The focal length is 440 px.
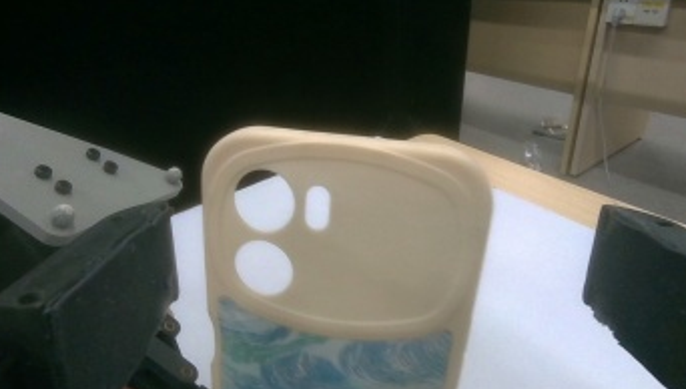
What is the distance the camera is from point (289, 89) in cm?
123.8

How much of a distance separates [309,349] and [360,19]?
1396 mm

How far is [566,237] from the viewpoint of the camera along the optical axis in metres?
0.389

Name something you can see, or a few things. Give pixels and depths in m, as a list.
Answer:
- case (346, 249): 0.120 m

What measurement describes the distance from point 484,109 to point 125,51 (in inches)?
80.72

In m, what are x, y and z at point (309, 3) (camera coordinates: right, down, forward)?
(-0.095, -0.548, 1.237)

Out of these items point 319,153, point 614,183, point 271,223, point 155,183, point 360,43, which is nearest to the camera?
point 319,153

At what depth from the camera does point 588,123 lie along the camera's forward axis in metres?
1.642

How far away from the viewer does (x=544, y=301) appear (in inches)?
12.84

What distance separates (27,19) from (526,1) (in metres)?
1.582

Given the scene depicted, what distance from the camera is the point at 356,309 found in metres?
0.126

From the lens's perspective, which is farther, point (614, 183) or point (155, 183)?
point (614, 183)

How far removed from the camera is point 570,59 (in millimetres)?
1577

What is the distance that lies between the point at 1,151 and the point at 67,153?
0.018 meters

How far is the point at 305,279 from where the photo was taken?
4.93 inches

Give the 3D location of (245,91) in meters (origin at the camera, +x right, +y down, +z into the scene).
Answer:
(-0.249, -0.265, 1.112)

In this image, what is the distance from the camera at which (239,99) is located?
1.098m

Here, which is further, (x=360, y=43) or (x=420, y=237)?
(x=360, y=43)
